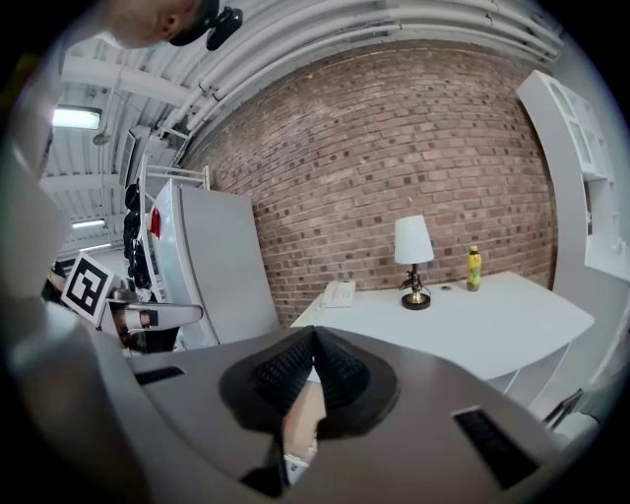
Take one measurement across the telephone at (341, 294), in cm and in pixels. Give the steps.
True span ≈ 15.8 cm
Opposite edges: (324, 294), (353, 294)
Span in pixels = 353 − 324 = 29 px
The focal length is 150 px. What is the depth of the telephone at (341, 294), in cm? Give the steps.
Depth = focal length × true span ÷ span in pixels = 150 × 15.8 ÷ 29 = 81.7 cm
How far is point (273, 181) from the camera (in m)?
0.964
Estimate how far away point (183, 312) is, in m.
0.163
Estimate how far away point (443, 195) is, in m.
0.624
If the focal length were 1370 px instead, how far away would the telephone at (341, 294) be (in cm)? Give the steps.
Depth = focal length × true span ÷ span in pixels = 1370 × 15.8 ÷ 29 = 746.4 cm
